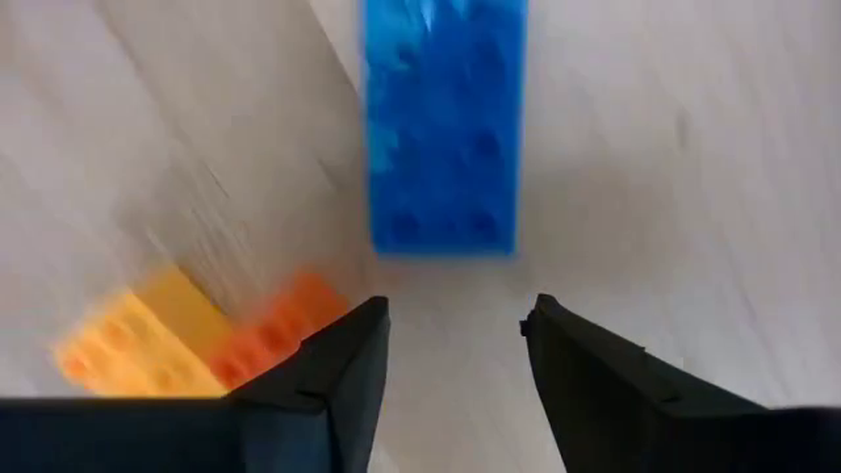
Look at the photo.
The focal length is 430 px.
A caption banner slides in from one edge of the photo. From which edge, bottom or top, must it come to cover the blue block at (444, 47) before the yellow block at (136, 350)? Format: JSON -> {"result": "top"}
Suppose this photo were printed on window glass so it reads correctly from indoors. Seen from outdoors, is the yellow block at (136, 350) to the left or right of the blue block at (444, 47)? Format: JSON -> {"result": "right"}
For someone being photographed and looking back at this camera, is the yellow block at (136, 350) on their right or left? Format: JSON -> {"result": "right"}
